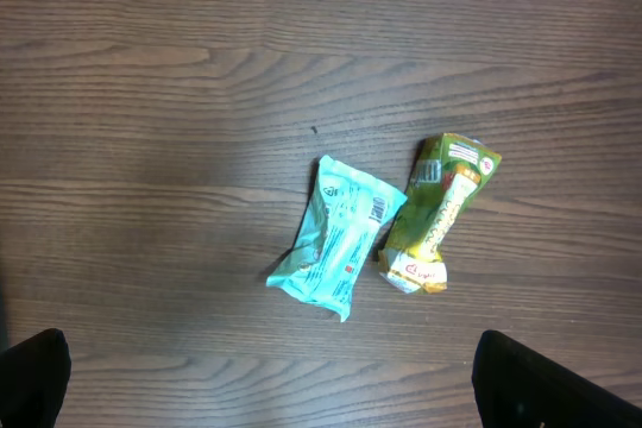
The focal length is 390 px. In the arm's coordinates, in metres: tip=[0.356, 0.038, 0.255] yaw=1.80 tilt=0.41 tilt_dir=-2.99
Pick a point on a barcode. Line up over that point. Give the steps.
Barcode: pixel (378, 202)
Where the gripper would land: (254, 237)
Offset right in the picture ≈ 0.105 m
Offset up in the picture ≈ 0.033 m
Picture right, in the arm's axes = (cos(yaw), sin(yaw)) = (cos(1.80), sin(1.80)) = (-0.227, 0.974)
Picture up, in the arm's axes = (-sin(yaw), cos(yaw)) = (-0.974, -0.227)
Move = offset right × picture right + offset up × picture up = 0.105 × (-0.227, 0.974) + 0.033 × (-0.974, -0.227) = (-0.056, 0.095) m
Goal = tip + move = (0.356, 0.038) + (-0.056, 0.095) = (0.300, 0.133) m
Distance to move = √((-0.056)² + 0.095²) = 0.110 m
Lined up before the move (within 0.02 m)? 0.110 ≥ 0.02, so no
